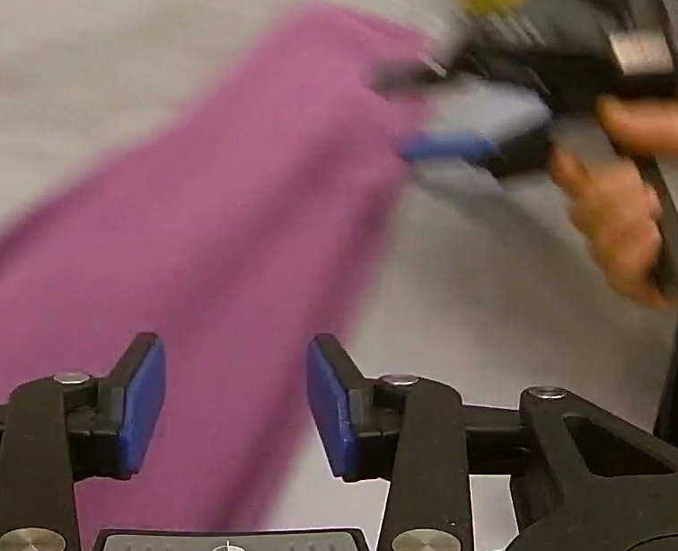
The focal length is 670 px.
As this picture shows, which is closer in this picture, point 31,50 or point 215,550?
point 215,550

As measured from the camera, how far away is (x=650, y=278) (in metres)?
0.32

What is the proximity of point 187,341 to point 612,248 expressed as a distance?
8.40 inches

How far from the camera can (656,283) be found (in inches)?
12.57

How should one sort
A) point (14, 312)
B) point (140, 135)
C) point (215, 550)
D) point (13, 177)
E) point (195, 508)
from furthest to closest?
point (140, 135) > point (13, 177) > point (14, 312) > point (195, 508) > point (215, 550)

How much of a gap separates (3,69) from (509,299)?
1.183 feet

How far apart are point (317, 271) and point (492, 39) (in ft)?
0.55

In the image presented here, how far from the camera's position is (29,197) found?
12.91 inches

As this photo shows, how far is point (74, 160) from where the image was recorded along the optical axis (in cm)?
35.8

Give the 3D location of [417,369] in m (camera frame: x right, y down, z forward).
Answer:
(0.038, 0.045, 0.318)

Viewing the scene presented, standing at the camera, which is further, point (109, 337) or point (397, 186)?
point (397, 186)

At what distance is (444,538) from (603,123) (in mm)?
323

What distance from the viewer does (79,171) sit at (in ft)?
1.16

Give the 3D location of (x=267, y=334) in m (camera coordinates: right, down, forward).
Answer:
(-0.032, 0.027, 0.308)

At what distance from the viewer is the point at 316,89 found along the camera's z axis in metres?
0.48

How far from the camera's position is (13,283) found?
0.28 metres

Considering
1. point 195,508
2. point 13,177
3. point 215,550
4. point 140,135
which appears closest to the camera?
point 215,550

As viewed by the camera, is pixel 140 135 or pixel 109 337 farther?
pixel 140 135

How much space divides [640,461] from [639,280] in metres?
0.26

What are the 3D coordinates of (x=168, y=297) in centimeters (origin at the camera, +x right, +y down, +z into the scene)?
(-7.8, 1.0, 30.2)

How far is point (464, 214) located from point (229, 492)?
241mm

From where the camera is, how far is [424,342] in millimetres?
333

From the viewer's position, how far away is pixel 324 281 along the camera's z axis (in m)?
0.34
